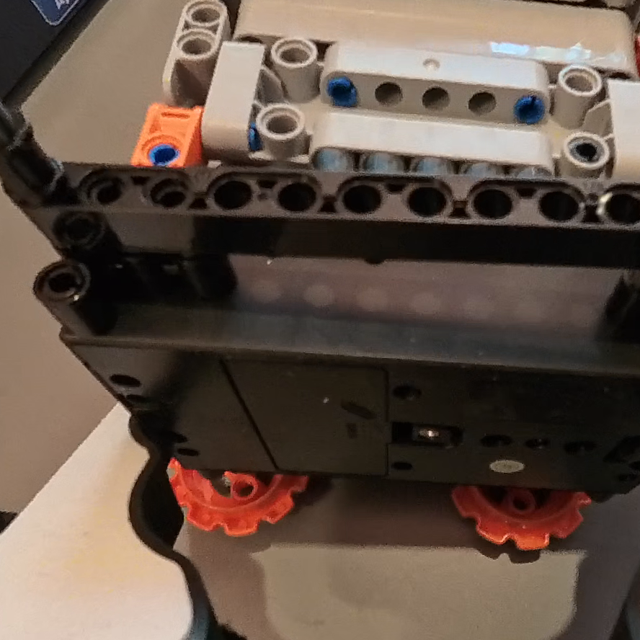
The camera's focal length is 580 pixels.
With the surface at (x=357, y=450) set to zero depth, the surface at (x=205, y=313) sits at -2.3 cm.
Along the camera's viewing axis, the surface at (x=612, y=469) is 10.7 cm out.
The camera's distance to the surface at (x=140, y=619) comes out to 7.1 cm.
